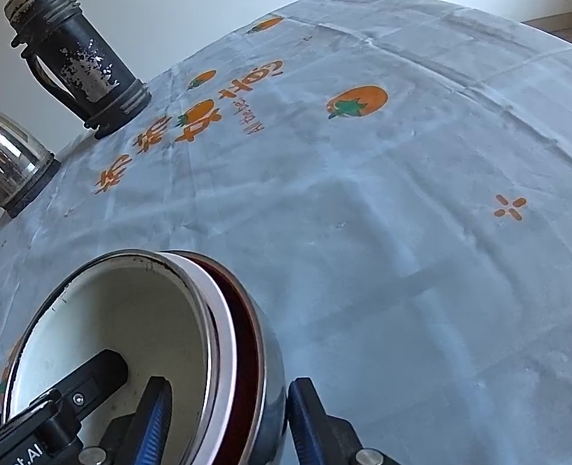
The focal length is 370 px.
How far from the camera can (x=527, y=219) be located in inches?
6.13

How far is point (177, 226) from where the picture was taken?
0.893 feet

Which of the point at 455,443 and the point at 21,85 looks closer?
the point at 455,443

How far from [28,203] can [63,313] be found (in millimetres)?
618

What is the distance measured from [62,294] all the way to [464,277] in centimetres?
17.8

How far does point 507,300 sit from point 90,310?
182mm

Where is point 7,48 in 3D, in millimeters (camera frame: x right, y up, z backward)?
(-1376, 1069, -1334)

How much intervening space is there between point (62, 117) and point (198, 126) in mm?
1792

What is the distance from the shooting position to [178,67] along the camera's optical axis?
0.714 meters

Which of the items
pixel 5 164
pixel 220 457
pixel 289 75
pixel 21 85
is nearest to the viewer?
pixel 220 457

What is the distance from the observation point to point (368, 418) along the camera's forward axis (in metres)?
0.126

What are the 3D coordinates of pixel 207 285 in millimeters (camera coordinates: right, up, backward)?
(-24, -16, -110)

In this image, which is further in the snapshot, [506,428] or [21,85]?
[21,85]

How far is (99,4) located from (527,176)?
75.97 inches

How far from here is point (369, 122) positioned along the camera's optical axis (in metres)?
0.263

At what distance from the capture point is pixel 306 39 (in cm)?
47.2

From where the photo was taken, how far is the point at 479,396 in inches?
4.49

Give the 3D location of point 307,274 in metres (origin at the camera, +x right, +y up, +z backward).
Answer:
(0.011, -0.021, -0.189)

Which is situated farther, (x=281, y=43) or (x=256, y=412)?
(x=281, y=43)

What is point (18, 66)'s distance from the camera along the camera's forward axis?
1.421 m

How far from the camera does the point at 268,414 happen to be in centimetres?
8.9

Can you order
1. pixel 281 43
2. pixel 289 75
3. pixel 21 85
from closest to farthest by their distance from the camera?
1. pixel 289 75
2. pixel 281 43
3. pixel 21 85

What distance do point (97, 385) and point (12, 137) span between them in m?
0.685
